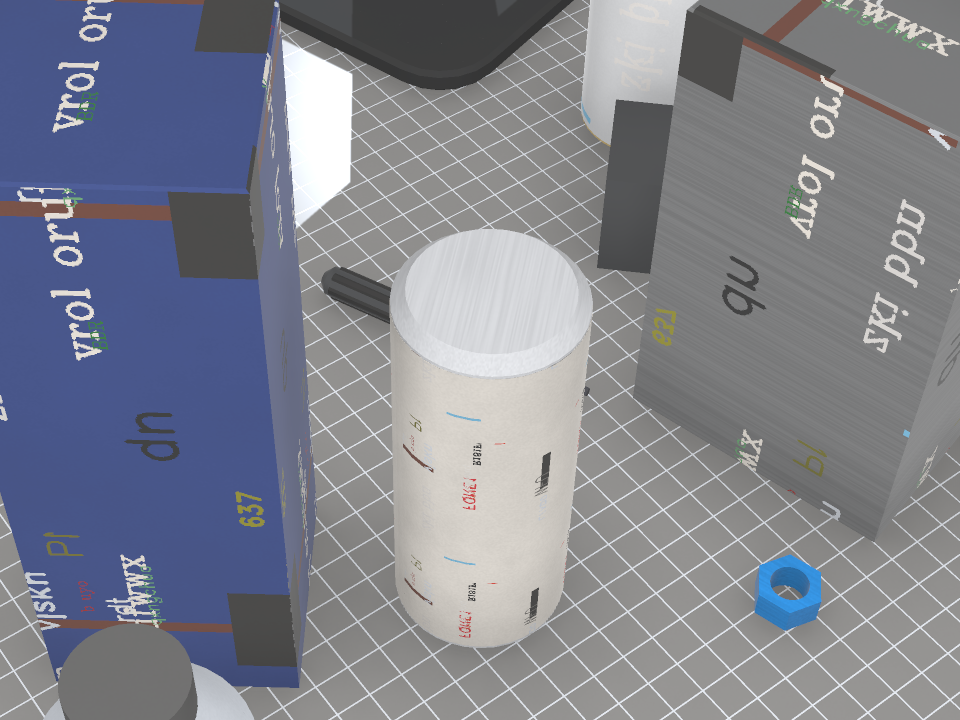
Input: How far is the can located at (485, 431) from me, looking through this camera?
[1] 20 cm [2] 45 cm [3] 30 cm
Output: [2]
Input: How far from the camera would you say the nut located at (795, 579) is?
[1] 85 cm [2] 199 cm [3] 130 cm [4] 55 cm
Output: [4]
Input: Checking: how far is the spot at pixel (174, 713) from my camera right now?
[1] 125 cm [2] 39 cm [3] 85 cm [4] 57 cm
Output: [2]
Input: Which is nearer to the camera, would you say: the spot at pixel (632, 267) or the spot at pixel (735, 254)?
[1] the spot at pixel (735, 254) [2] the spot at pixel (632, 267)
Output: [1]
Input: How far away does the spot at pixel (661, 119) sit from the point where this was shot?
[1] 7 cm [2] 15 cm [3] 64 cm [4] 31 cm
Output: [3]
